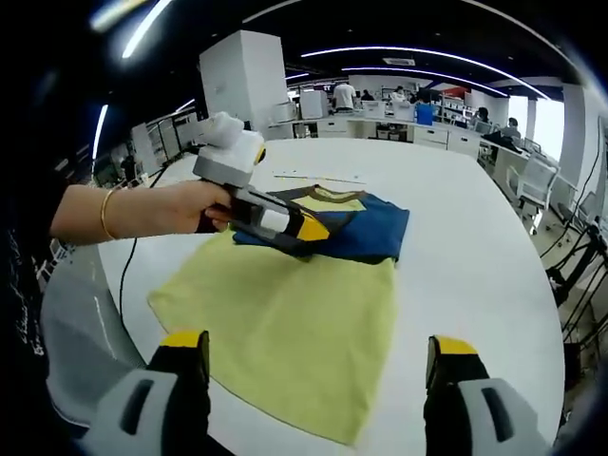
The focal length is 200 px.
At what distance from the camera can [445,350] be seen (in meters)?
0.07

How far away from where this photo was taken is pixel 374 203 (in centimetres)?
39.5

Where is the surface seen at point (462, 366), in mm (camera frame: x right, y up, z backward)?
(66, -55, -59)

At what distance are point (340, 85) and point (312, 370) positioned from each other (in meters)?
4.65

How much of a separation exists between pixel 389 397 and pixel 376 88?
7.14 meters

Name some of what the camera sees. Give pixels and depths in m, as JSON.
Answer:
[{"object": "colour-block T-shirt", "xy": [285, 313], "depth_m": 0.228}]

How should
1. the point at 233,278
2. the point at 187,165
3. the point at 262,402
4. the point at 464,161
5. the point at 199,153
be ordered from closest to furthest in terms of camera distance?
the point at 262,402 → the point at 199,153 → the point at 233,278 → the point at 464,161 → the point at 187,165

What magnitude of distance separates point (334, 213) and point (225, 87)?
124.45 inches

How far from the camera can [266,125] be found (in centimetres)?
256.7

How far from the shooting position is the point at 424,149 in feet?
2.49

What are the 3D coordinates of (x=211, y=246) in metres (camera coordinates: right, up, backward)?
(-0.198, -0.006, -0.350)

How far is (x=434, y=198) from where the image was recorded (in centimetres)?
40.7

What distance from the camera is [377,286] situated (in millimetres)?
242

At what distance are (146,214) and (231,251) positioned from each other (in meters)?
0.18

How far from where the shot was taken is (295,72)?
4.73 metres

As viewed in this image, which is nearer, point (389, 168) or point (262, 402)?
point (262, 402)

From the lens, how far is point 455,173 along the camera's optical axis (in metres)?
0.53

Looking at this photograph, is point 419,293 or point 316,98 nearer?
point 419,293
